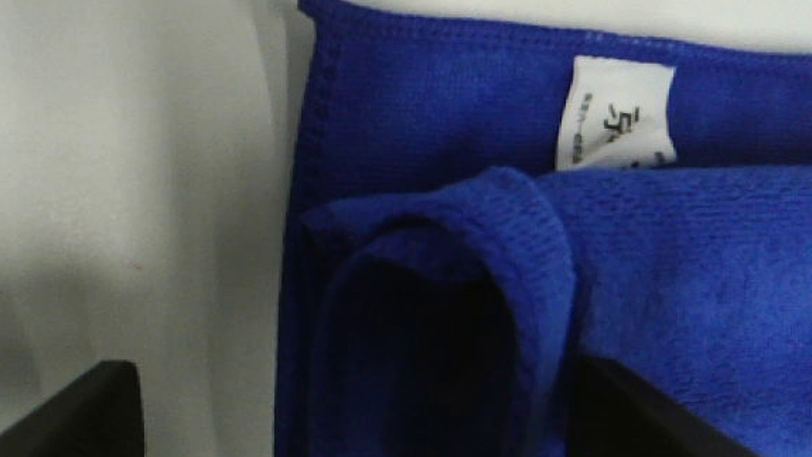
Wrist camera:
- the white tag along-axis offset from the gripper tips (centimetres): 4.7
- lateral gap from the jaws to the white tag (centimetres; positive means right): 5.7
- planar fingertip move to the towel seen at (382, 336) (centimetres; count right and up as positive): [0.4, 1.5]
